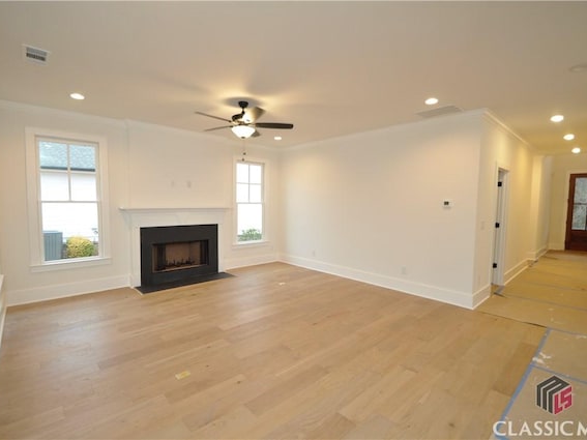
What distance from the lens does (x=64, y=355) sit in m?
2.88

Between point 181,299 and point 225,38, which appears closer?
point 225,38

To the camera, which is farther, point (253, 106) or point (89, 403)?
point (253, 106)

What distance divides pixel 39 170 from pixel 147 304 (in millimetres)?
2411

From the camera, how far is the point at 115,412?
2.15 m

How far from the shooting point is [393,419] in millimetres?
2125

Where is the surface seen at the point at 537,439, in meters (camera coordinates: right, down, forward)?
(1.53, 1.38, 1.98)

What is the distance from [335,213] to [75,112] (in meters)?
4.51

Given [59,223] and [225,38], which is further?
[59,223]

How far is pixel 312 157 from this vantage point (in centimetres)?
650

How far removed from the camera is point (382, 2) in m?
1.96

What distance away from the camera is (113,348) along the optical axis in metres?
3.02

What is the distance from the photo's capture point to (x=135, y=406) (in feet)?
7.28

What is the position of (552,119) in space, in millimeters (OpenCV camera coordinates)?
(3677, -1428, 4488)

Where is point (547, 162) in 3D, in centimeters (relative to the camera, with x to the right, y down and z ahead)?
(655, -150, 816)

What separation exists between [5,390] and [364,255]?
481 centimetres

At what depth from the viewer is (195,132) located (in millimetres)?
5644

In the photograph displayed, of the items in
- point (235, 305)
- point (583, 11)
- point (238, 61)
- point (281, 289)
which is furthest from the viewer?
point (281, 289)

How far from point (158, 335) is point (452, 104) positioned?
14.3ft

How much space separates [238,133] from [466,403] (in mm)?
3535

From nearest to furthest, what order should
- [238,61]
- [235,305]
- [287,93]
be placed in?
[238,61] < [287,93] < [235,305]

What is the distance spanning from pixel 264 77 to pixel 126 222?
11.4ft

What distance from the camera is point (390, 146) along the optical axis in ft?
17.0
